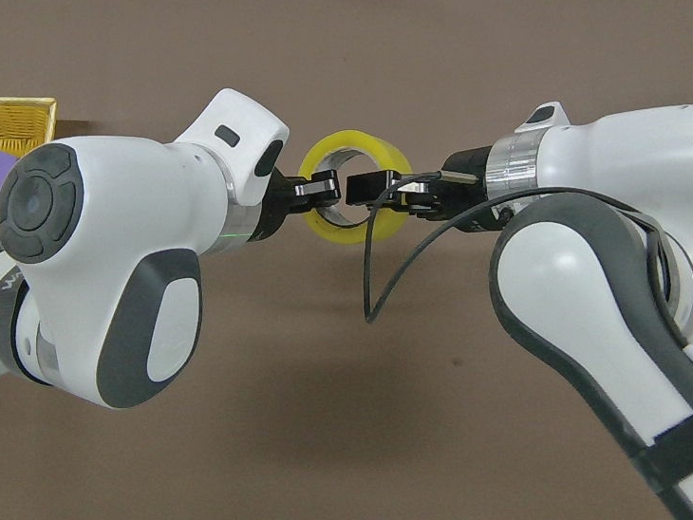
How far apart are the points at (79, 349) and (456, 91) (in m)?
0.632
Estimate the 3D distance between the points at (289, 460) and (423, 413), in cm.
18.3
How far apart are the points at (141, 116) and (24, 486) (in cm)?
49.2
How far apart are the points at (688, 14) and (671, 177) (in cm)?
61.1
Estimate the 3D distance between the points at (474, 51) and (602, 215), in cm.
56.1
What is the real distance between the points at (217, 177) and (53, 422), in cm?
54.1
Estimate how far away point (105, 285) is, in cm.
39.6
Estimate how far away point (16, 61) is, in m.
0.898
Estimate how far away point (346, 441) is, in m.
0.838
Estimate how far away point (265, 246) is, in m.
0.865
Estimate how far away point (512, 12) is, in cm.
91.9
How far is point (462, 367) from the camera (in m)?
0.850
